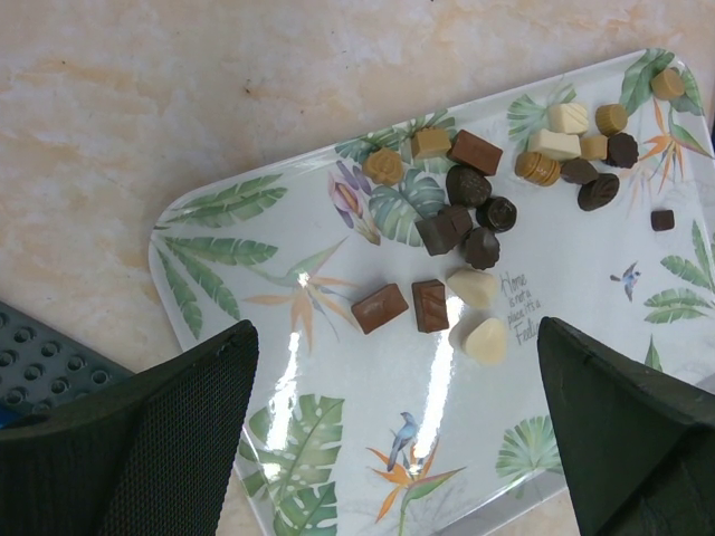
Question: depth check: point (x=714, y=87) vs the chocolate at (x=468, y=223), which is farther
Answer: Point (x=714, y=87).

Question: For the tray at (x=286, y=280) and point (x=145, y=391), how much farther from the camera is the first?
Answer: Roughly 23.8 centimetres.

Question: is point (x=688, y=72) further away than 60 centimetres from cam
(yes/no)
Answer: No.

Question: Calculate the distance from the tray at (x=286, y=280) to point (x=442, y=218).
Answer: Roughly 11.5 centimetres.

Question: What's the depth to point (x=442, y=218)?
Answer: Roughly 33.1 centimetres.

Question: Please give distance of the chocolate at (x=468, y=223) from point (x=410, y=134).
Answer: Roughly 7.5 centimetres.

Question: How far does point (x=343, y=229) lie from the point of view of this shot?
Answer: Roughly 33.6 centimetres.

